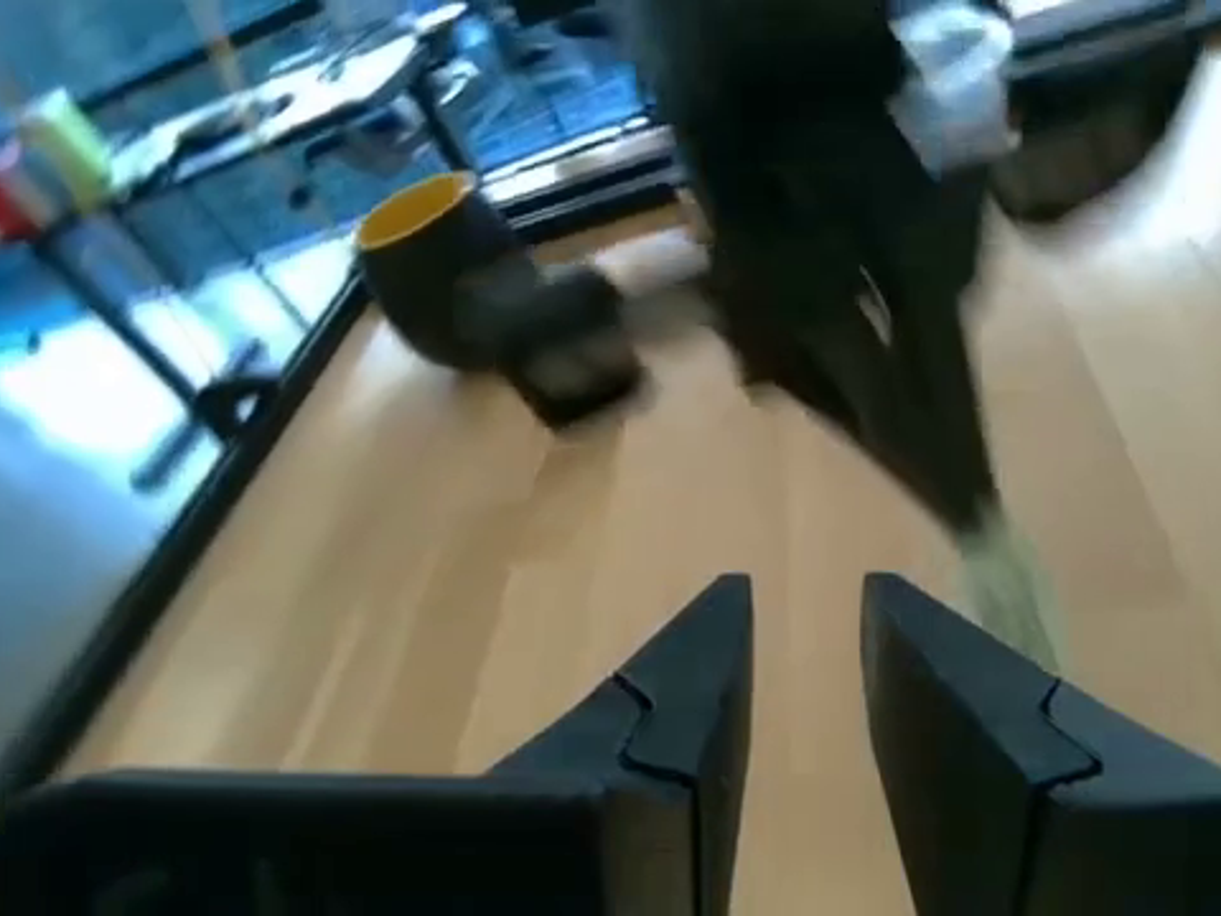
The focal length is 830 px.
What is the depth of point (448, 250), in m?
0.50
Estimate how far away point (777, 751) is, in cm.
29.0
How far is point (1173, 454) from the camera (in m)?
0.32
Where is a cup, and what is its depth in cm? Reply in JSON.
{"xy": [446, 258], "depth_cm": 50.1}
